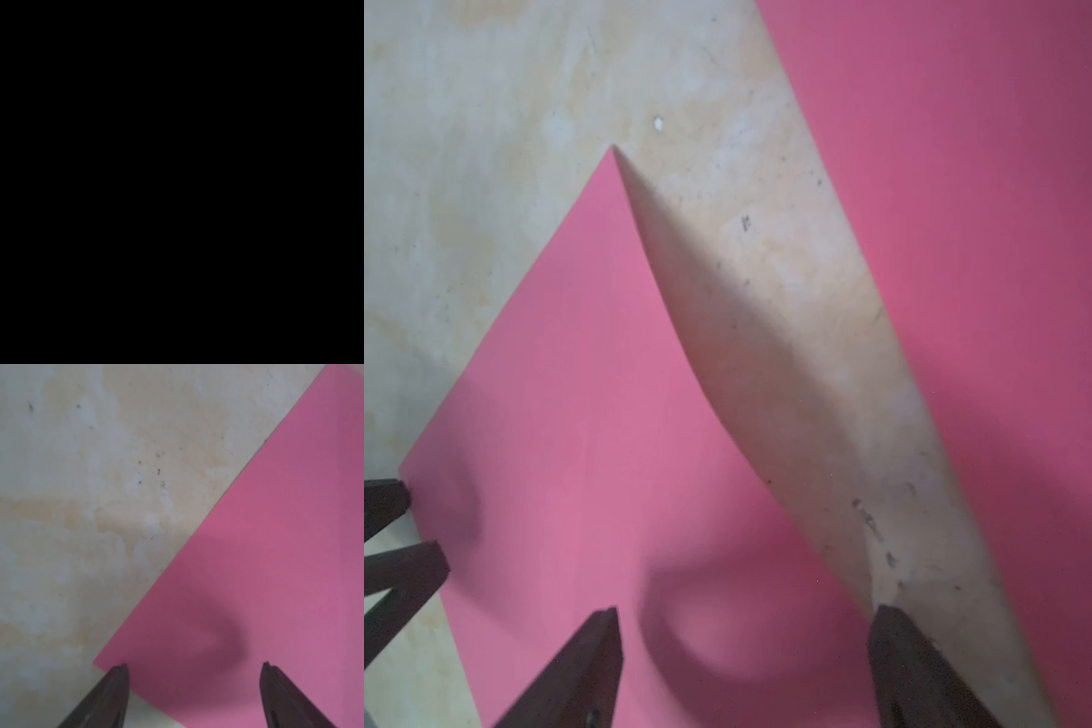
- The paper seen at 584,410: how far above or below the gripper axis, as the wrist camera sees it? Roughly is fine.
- Up: 21 mm
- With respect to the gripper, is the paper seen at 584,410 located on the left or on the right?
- Left
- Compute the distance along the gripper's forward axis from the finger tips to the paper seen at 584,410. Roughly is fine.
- 53 mm
